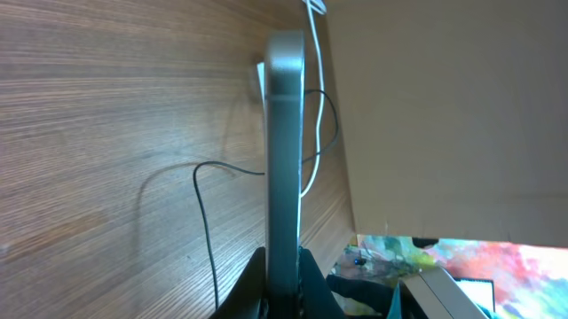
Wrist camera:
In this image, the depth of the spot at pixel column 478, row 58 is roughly 698 mm.
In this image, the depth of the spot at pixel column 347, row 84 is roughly 876 mm.
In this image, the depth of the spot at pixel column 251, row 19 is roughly 563 mm.
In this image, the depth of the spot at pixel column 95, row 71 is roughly 318 mm.
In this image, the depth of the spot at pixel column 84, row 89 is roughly 307 mm.
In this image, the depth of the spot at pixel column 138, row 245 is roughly 349 mm.
